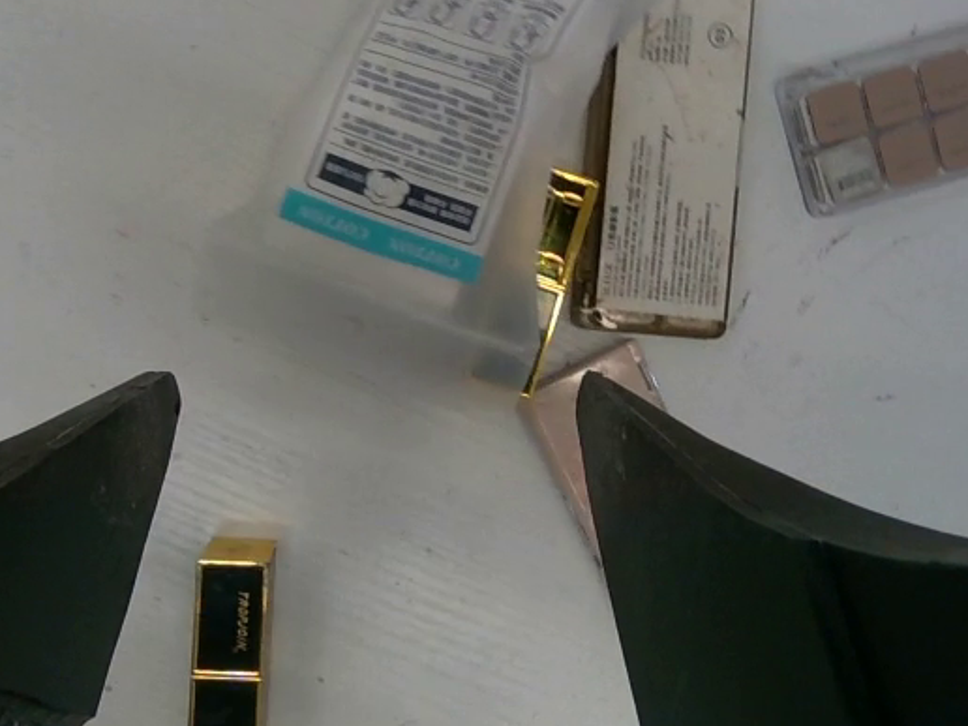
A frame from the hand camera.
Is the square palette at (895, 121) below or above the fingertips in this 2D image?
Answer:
above
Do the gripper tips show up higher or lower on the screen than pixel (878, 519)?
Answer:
higher
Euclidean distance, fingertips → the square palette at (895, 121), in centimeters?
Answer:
22.3 centimeters
